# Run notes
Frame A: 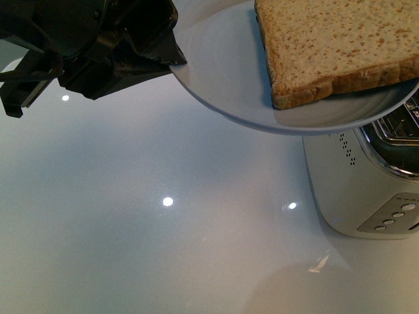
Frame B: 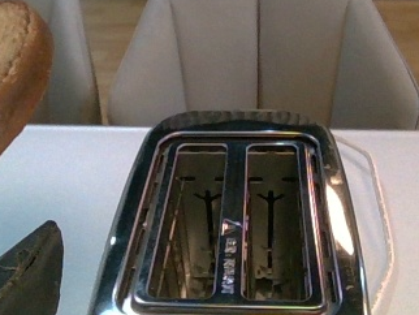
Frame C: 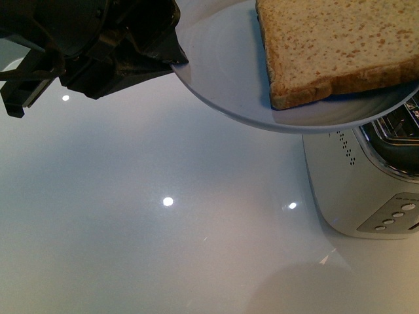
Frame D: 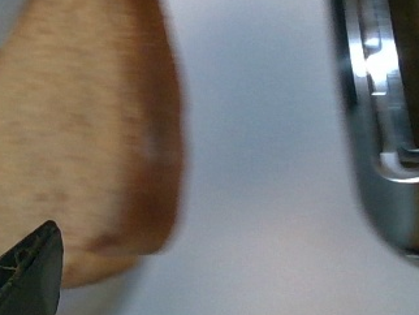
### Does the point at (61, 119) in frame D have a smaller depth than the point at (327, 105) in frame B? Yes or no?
Yes.

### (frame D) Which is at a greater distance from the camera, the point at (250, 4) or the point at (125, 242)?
The point at (250, 4).

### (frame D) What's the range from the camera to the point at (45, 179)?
Approx. 7.8 inches.

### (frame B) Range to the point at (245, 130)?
Approx. 16.1 inches.

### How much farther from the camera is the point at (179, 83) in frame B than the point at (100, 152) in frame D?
28.3 inches.

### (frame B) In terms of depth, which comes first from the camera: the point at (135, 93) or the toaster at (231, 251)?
The toaster at (231, 251).

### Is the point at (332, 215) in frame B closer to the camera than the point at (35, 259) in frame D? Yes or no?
No.

